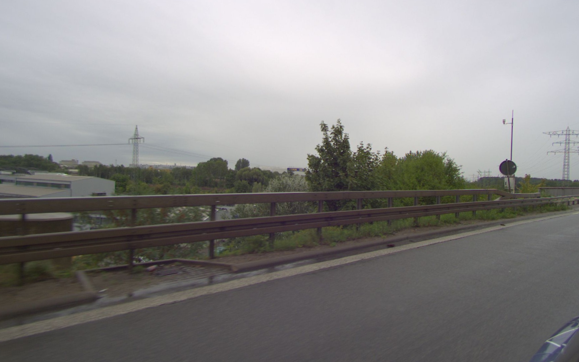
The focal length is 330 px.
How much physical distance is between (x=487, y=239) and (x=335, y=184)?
7.65 m

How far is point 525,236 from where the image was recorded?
852cm

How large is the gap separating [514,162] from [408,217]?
392 inches

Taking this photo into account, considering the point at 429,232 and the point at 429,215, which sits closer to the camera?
the point at 429,232

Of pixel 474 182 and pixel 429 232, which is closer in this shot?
pixel 429 232

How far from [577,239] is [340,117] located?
9349 mm

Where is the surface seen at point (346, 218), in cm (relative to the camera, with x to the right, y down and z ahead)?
(131, 82, 750)

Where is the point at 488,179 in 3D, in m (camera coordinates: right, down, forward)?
(12.99, -0.10, 21.53)

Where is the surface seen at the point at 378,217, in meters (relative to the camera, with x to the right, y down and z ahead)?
(2.22, 0.87, 8.22)

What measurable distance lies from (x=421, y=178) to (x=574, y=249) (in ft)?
31.9

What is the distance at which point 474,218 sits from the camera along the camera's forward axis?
11.8 meters

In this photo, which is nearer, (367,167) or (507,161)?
(367,167)

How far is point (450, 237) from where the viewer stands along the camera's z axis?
846 cm

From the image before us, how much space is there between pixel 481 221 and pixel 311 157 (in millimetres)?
8023

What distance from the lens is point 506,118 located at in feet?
62.7

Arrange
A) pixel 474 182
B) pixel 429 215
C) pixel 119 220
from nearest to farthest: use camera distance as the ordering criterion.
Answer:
pixel 119 220 < pixel 429 215 < pixel 474 182

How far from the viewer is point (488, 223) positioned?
36.1ft

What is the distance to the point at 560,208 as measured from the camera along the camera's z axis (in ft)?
54.6

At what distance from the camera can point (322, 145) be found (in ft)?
50.3

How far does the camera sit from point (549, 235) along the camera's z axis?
897 centimetres

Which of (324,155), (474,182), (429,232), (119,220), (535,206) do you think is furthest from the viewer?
(474,182)

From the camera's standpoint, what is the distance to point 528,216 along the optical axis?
1333 cm

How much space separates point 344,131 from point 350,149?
3.62 ft
